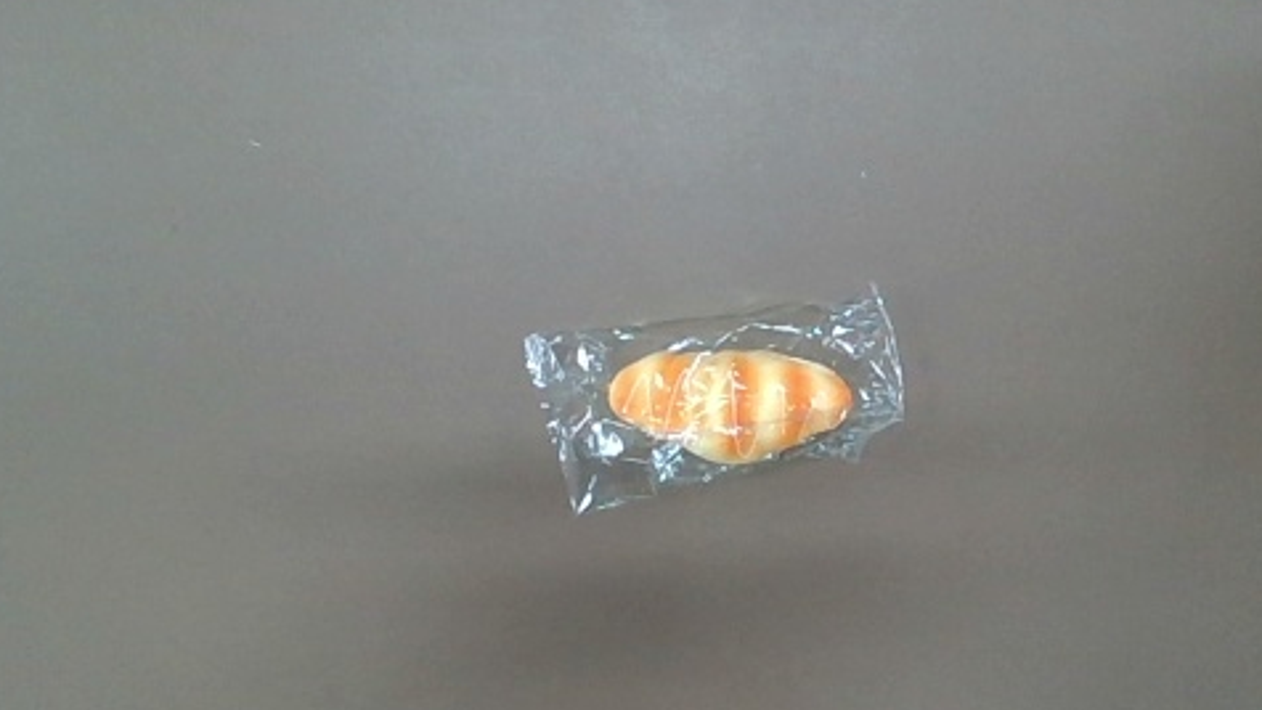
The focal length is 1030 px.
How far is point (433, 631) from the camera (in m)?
0.57
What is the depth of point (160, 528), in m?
0.56
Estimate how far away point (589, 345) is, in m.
0.54
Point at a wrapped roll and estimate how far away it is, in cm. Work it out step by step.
Position in the image: (727, 404)
Edge pixels: (611, 407), (855, 407)
Size in the image = 855 - 611 = 244 px
Real size ≈ 12.9 cm
Distance = focal length * real size / size in the image = 1030 * 12.9 / 244 = 54.5 cm
